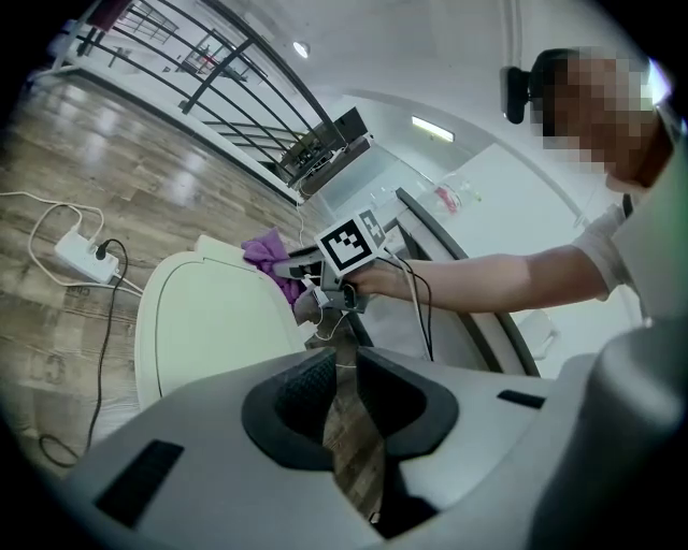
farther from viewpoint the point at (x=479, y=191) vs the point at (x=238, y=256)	point at (x=479, y=191)
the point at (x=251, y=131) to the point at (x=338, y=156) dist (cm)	182
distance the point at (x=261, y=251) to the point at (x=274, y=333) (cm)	15
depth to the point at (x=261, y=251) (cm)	27
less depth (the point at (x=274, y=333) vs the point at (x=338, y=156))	point at (x=274, y=333)
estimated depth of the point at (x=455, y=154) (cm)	249
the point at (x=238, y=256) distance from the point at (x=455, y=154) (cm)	399
